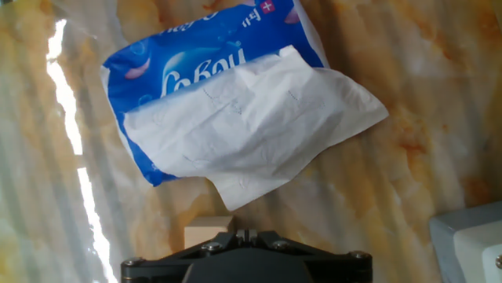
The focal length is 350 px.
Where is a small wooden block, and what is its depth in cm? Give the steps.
Location: (202, 229)
Opposite edges: (184, 235), (232, 218)
Span in the image = sqrt((232 - 184)**2 + (235 - 218)**2) = 51 px
Physical span ~ 3.5 cm
Depth = focal length * physical span / span in the image = 350 * 3.5 / 51 = 24.0 cm
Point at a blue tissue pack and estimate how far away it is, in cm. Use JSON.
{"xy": [173, 59], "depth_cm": 22.3}
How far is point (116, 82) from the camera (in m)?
0.238
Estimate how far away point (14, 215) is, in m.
0.285
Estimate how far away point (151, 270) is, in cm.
11.0
